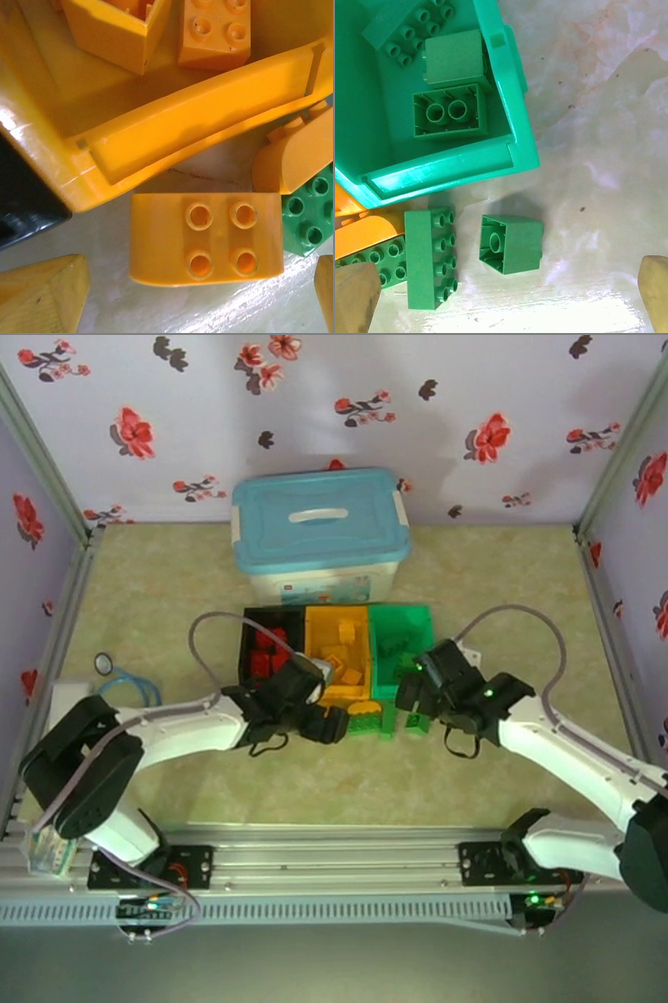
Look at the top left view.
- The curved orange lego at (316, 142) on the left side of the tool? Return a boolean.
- False
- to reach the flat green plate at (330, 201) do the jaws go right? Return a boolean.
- True
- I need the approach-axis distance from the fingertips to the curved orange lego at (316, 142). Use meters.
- I'd say 0.039 metres.
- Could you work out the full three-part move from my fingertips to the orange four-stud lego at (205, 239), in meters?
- The orange four-stud lego at (205, 239) is 0.001 metres right, 0.005 metres up and 0.001 metres forward.
